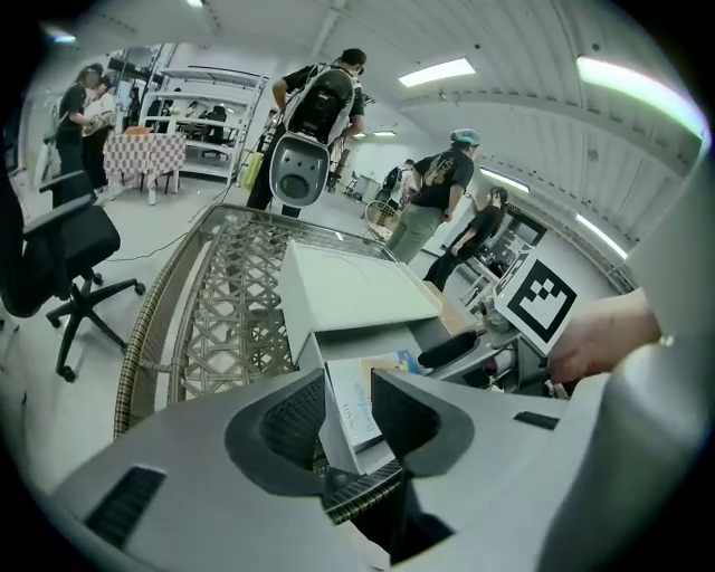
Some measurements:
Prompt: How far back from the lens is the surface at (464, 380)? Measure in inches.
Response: 5.5

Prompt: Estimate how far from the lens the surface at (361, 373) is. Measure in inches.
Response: 7.0

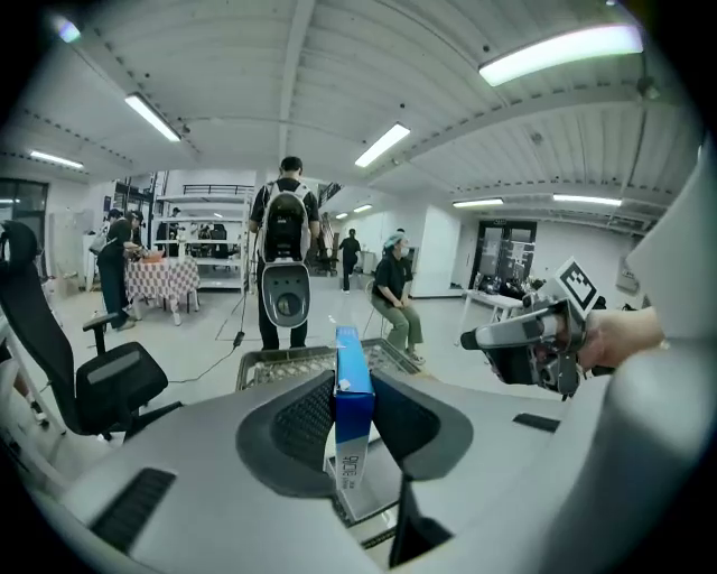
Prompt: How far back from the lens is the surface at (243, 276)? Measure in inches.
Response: 117.6

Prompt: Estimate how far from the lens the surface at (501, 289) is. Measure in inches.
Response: 79.0

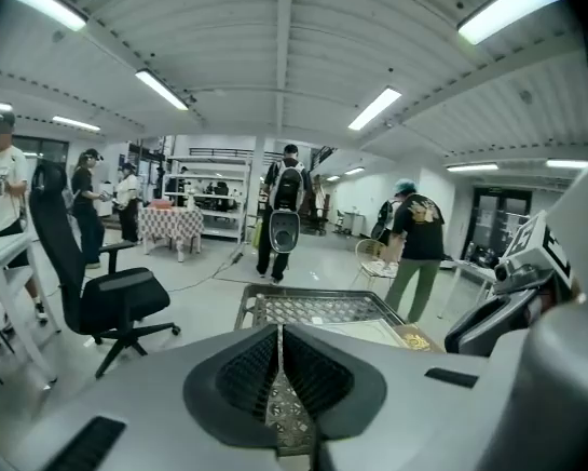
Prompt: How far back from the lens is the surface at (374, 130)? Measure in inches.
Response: 117.3

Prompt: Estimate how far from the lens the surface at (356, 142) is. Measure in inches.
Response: 144.3

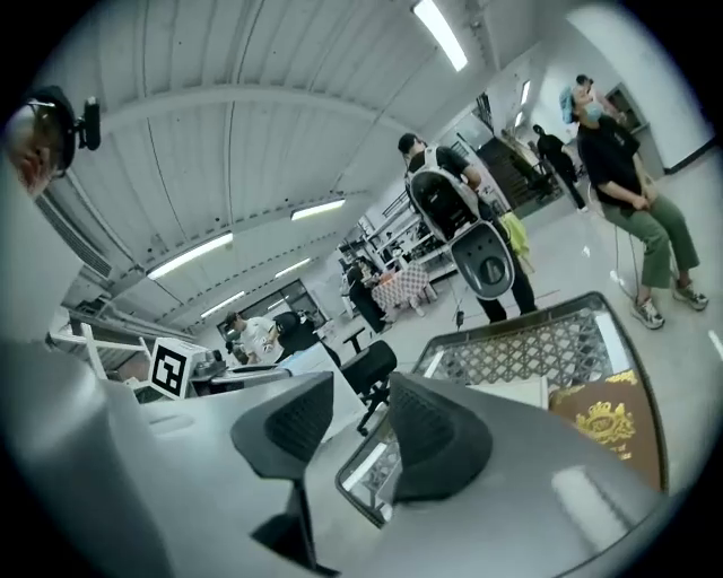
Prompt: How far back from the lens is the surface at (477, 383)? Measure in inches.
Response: 14.0

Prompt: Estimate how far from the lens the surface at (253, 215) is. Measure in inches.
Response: 93.0

